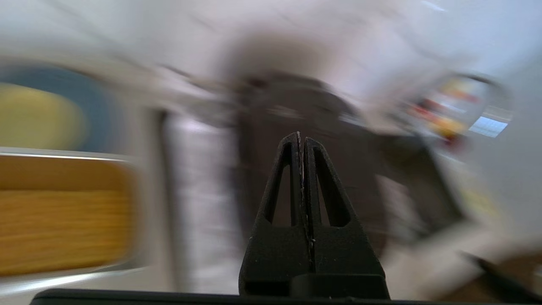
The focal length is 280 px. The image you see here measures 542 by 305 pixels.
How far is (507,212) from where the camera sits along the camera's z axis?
106.0 cm

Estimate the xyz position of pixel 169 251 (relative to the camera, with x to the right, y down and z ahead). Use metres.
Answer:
(-0.154, 0.144, 0.414)

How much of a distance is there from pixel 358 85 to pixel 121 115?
67.8 cm

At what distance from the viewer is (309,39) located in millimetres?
648

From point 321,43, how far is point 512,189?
977 millimetres

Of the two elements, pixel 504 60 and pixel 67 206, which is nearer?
pixel 67 206

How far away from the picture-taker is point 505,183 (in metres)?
1.069

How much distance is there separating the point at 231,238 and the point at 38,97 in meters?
0.365

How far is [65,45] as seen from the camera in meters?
0.463

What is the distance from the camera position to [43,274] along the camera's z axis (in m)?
0.322

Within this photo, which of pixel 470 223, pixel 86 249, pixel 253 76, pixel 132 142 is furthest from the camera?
pixel 470 223

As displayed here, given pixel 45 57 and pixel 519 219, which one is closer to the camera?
pixel 45 57

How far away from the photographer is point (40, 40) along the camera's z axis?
44.4 centimetres

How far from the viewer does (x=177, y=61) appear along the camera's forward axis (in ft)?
1.858

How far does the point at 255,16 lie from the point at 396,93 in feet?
2.114

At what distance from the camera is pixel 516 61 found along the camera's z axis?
100.7 centimetres

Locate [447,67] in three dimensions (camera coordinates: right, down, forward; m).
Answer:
(0.608, -0.308, 0.945)
